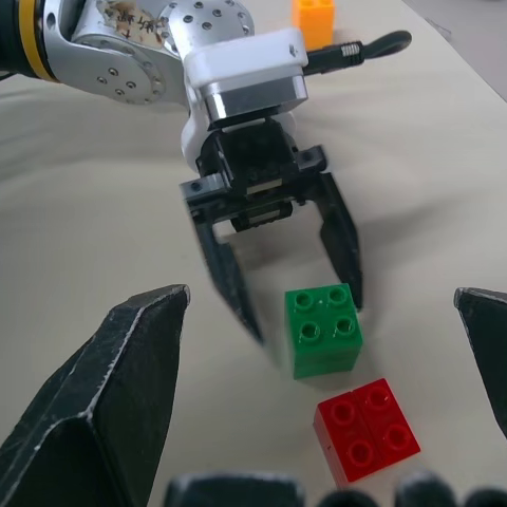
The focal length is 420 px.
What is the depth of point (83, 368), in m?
0.063
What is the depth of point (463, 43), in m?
0.379
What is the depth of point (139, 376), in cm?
6.9
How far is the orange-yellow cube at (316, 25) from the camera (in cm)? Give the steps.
Real span: about 3.2 cm
Edges: (294, 25), (333, 25)
Apparent span = 333 - 294 = 39 px
Distance = focal length * real span / apparent span = 420 * 3.2 / 39 = 34.5 cm
